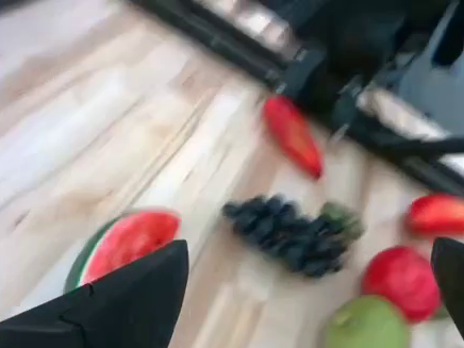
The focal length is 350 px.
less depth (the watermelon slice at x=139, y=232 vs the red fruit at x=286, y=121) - the watermelon slice
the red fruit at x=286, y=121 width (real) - 1.8 inches
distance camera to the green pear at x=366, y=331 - 11.8 inches
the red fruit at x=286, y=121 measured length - 4.8 inches
